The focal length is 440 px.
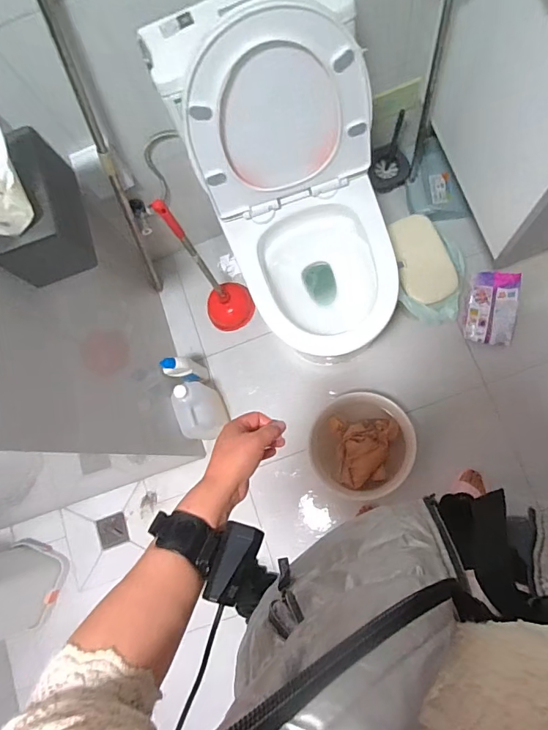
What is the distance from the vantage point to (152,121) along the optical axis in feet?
3.71

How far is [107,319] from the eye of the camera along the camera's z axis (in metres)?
1.45

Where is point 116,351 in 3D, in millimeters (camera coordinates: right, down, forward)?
(-513, -39, 1484)

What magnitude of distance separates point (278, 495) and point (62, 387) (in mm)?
746

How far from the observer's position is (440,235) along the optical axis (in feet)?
4.00

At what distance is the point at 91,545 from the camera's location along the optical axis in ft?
4.63

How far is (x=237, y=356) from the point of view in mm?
1488

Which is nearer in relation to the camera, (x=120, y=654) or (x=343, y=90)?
(x=120, y=654)

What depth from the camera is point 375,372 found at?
143.4 centimetres

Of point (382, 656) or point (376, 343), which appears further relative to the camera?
point (376, 343)

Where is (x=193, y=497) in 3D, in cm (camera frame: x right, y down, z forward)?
(-7.6, 12.9, 41.5)

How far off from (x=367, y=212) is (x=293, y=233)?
0.676 feet

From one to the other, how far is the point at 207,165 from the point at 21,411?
85.4cm

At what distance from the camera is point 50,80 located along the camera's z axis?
0.93 meters

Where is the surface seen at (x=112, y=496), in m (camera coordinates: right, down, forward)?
(-0.530, 0.443, 1.456)

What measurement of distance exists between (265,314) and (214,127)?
1.310 ft

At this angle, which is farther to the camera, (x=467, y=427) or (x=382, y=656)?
(x=467, y=427)

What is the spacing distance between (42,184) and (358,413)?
92.1 cm

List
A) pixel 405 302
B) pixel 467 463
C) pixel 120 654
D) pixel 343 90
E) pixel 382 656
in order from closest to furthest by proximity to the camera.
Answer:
pixel 382 656 < pixel 120 654 < pixel 343 90 < pixel 405 302 < pixel 467 463

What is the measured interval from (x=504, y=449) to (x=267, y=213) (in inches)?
37.78

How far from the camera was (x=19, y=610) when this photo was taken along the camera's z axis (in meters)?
1.38

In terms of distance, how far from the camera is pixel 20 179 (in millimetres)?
728

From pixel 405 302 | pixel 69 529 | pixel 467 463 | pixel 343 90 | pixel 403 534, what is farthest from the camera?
pixel 69 529
